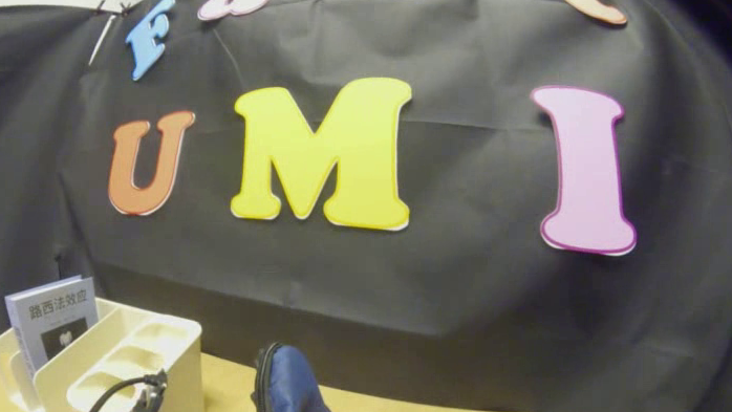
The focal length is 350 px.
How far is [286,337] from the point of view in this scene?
591mm

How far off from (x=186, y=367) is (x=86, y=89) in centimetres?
117.4

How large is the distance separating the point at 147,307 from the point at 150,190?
13.39 inches

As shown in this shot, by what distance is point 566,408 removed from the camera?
1.535 ft

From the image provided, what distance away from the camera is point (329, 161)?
0.610m

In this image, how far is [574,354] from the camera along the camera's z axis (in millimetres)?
470

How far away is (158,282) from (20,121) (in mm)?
885

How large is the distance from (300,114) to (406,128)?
201 mm

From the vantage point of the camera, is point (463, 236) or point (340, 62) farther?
point (340, 62)

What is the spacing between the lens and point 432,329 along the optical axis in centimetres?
52.6

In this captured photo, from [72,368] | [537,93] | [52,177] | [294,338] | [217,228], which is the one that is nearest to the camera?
[72,368]

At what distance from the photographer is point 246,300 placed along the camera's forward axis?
0.615m

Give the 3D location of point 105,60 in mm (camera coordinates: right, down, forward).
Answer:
(-831, -687, 878)

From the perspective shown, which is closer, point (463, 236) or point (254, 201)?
point (463, 236)

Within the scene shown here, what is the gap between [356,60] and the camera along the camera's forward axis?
622mm

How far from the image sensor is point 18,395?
0.845 feet

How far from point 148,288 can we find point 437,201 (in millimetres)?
691

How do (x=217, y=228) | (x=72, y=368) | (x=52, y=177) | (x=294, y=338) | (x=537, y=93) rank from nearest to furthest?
1. (x=72, y=368)
2. (x=537, y=93)
3. (x=294, y=338)
4. (x=217, y=228)
5. (x=52, y=177)

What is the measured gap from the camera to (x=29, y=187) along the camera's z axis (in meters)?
0.708

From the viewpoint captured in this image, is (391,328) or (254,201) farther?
(254,201)

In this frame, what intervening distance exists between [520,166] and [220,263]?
0.593 meters

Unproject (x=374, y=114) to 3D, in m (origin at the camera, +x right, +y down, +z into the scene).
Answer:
(0.023, -0.184, 0.597)

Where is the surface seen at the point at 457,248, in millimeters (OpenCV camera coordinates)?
(145, 68, 530)
